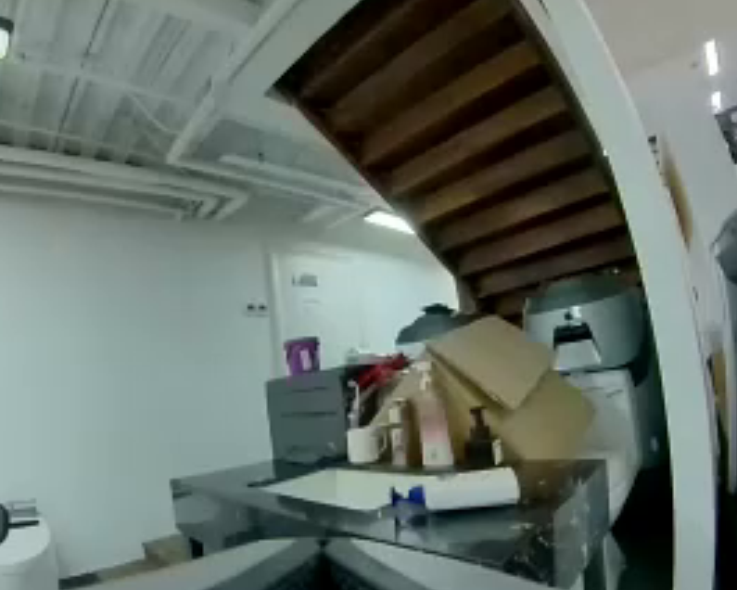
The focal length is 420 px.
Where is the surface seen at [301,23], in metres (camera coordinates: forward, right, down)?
(1.730, -0.279, -1.232)

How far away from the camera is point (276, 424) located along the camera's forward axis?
1.76 meters

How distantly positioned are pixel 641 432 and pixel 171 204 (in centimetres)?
317.5

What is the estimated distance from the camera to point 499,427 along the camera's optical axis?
3.063 ft

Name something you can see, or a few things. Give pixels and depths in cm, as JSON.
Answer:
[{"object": "bottle", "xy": [463, 491], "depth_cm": 60.7}]

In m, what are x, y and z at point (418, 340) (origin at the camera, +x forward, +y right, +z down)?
(2.184, 0.264, 0.238)

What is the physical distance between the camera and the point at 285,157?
3102 mm

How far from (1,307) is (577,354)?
3147mm

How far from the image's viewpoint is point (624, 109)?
97.3 cm

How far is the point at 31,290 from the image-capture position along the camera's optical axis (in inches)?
85.46

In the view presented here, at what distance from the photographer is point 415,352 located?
213.7 cm

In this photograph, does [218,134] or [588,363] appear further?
[218,134]

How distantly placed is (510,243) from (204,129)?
208.1 cm

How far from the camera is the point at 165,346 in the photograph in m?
2.72

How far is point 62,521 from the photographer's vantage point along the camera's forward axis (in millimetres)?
1919

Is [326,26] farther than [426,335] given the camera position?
No

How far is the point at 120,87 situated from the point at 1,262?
134.7cm

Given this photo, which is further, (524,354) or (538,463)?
(524,354)
